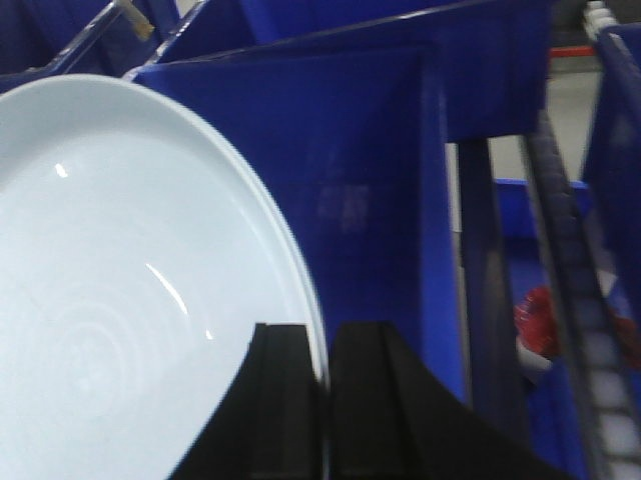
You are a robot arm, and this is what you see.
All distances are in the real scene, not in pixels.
pixel <214, 424> → pixel <357, 177> length ... 53.1 centimeters
distance pixel <614, 374> to pixel <102, 173> ... 42.1 centimeters
pixel <357, 177> camera range ... 60.0 centimeters
pixel <78, 336> distance to camera ... 17.5 centimeters
distance from camera to pixel <102, 173> ... 17.4 centimeters
camera distance difference pixel <346, 247> vs pixel <214, 424> ... 46.7 centimeters
